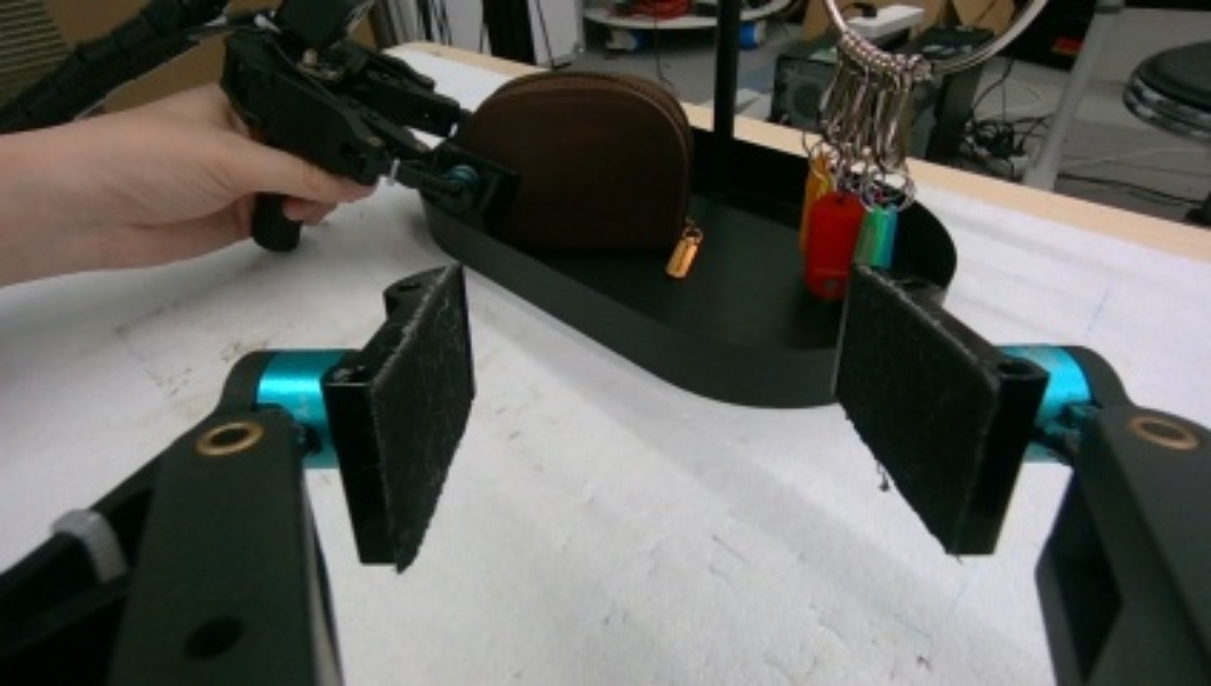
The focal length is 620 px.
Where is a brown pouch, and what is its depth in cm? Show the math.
Position in the image: (589, 135)
Edge pixels: (495, 161), (689, 161)
Size in pixels = 689 - 495 = 194 px
Actual size ≈ 9.2 cm
Depth = focal length × actual size / size in pixels = 620 × 9.2 / 194 = 29.4 cm
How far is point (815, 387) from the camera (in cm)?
22.7
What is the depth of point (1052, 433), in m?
0.077
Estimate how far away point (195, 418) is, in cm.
25.4
